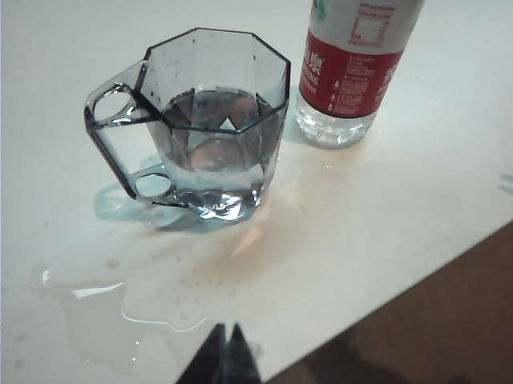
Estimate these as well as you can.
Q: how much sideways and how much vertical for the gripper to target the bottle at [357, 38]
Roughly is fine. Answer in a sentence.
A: For the TCP to aim directly at the bottle, the required in-plane correction is 6 cm right and 5 cm up.
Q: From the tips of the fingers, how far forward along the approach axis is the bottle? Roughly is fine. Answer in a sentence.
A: To be level with the bottle, the gripper must still advance 17 cm.
